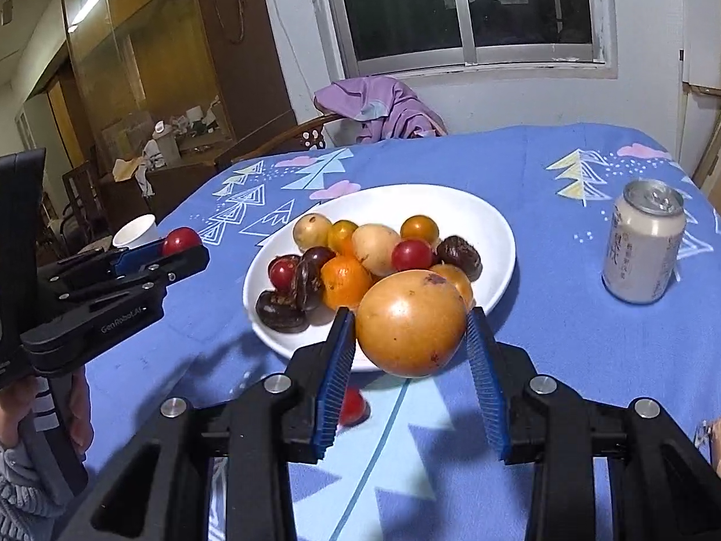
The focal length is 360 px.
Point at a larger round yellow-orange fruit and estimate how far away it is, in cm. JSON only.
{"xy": [410, 330], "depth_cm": 11.0}
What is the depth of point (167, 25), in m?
1.001
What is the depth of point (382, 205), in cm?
42.7
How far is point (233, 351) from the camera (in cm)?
29.1
